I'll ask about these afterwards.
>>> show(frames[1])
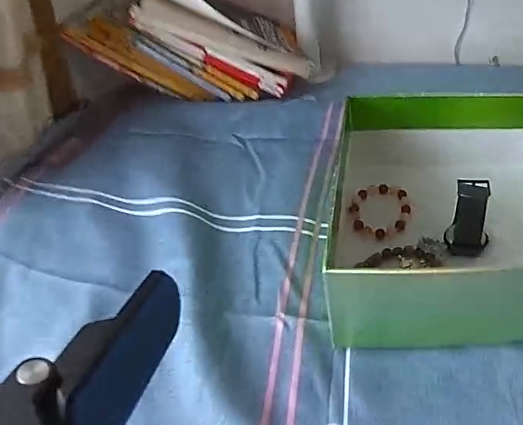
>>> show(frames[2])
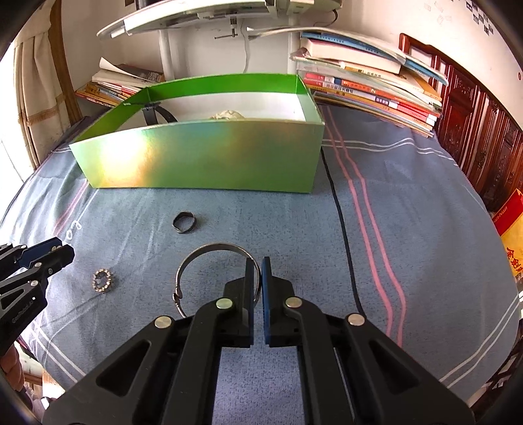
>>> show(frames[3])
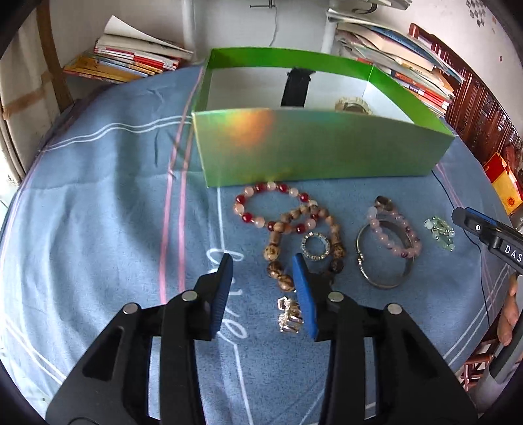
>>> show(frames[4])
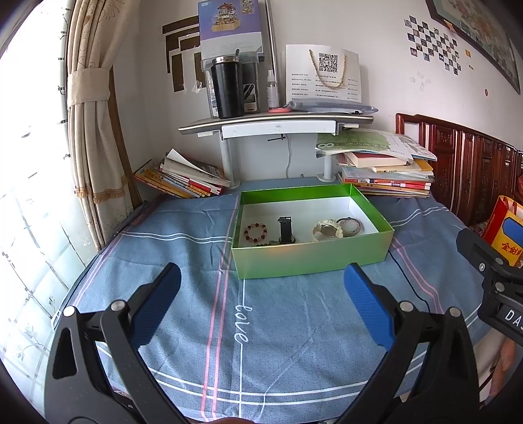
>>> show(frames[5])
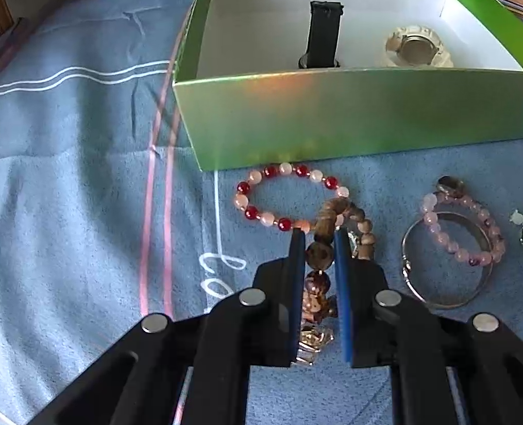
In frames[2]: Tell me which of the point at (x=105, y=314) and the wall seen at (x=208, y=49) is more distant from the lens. The wall seen at (x=208, y=49)
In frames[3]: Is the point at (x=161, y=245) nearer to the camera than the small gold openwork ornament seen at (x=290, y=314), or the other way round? The small gold openwork ornament seen at (x=290, y=314)
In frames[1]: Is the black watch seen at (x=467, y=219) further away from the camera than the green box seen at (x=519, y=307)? Yes
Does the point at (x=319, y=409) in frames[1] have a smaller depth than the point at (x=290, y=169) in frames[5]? No
